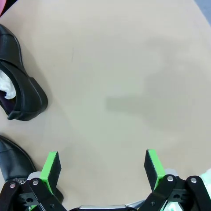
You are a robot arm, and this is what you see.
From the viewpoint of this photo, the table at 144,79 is 11.6 inches away.
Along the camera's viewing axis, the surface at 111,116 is 12.5 inches out.
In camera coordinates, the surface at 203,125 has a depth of 11.4 inches.
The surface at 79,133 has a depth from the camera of 13.2 inches.
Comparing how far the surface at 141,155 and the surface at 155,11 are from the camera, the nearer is the surface at 155,11.
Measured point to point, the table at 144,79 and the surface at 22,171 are 13.7 inches apart.
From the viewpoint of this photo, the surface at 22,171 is 13.1 inches away.
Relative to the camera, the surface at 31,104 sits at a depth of 10.9 inches.
